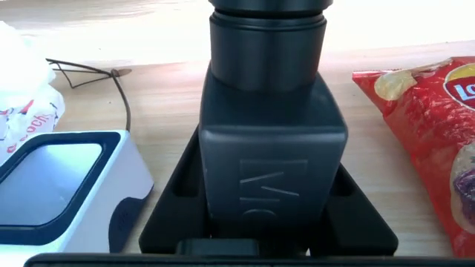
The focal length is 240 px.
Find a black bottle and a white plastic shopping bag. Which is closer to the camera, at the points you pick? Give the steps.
Black bottle: pixel (274, 132), depth ≈ 5.7 cm
White plastic shopping bag: pixel (32, 102), depth ≈ 30.5 cm
Comparison: 5.7 < 30.5
Closer to the camera: black bottle
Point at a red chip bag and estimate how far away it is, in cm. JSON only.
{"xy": [423, 96], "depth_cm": 19.9}
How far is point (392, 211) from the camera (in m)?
0.19
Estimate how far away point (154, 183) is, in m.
0.25
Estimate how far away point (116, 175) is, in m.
0.18
